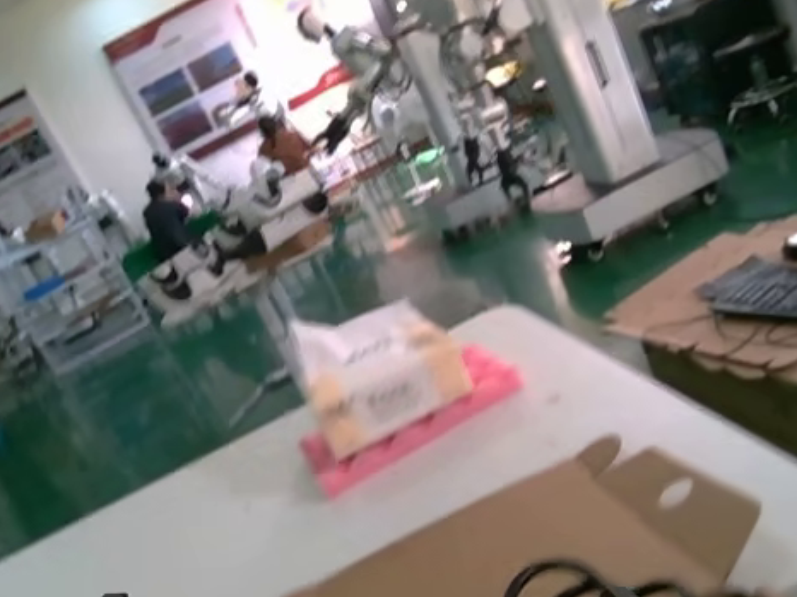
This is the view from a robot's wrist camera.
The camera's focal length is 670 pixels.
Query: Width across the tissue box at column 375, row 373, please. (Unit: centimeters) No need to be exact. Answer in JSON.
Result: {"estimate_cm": 15}
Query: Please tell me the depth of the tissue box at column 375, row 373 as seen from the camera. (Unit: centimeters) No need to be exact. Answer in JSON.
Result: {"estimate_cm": 66}
